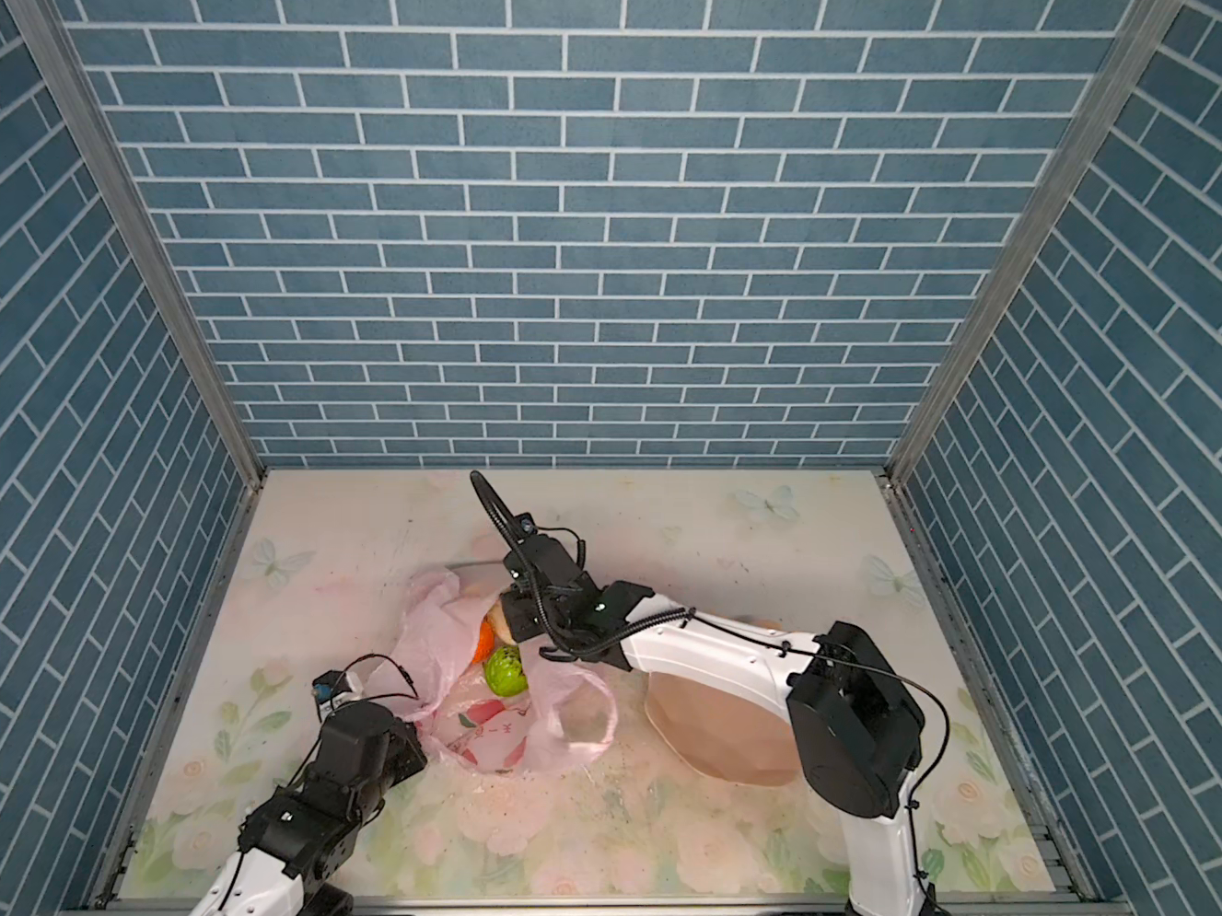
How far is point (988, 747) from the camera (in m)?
0.915
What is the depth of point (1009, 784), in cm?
88.9
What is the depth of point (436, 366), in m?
1.100
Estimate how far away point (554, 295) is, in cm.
100.6
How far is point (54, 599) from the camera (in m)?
0.769
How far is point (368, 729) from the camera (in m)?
0.641
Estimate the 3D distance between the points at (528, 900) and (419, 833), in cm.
15.4
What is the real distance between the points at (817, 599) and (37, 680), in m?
1.037
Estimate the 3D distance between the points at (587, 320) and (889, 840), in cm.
77.9
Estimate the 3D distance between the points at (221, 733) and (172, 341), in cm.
58.4
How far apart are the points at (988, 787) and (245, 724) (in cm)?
99.2
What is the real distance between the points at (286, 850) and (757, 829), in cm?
56.0
